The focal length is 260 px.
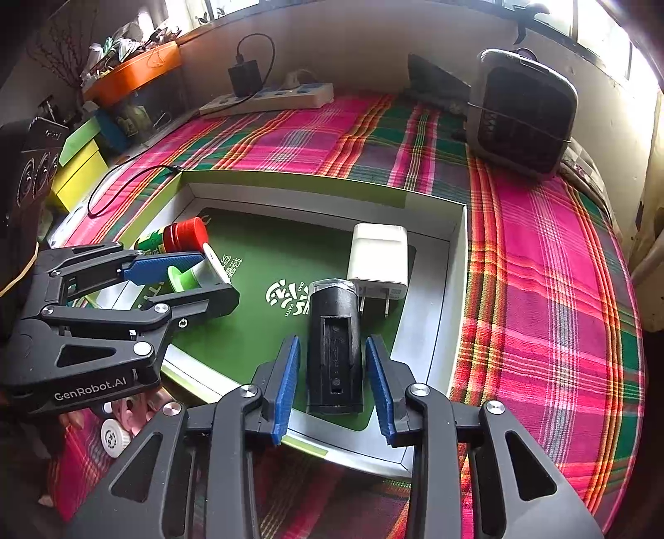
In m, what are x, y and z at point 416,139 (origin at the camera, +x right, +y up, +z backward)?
(0.099, 0.161, -0.252)

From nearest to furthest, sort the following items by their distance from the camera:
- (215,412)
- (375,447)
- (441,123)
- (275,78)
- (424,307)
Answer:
(215,412)
(375,447)
(424,307)
(441,123)
(275,78)

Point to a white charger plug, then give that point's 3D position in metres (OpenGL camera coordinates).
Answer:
(378,257), at (0.026, 0.011, -0.136)

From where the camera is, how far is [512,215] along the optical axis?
17.6 centimetres

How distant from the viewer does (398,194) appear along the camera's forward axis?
0.484ft

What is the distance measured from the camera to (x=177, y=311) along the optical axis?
0.11 meters

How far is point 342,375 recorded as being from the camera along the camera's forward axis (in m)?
0.10

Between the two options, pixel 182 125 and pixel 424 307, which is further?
pixel 182 125

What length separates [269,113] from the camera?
340mm

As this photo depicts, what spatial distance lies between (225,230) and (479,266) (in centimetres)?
19.2

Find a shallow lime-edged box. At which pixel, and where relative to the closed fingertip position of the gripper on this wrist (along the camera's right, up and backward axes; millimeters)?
(316, 183), offset (-11, 101, -35)

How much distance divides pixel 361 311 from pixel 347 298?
0.02m

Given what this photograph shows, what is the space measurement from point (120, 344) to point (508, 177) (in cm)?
32.6

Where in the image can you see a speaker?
[29,166]

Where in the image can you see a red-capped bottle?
[183,236]

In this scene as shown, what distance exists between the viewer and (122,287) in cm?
16.4

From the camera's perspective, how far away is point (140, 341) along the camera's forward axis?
0.07 metres

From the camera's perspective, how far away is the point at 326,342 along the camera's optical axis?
11.2 centimetres

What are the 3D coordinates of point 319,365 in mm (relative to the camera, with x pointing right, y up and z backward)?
(-5, -38, -107)

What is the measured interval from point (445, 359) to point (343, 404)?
5.0cm

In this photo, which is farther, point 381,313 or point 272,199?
point 272,199
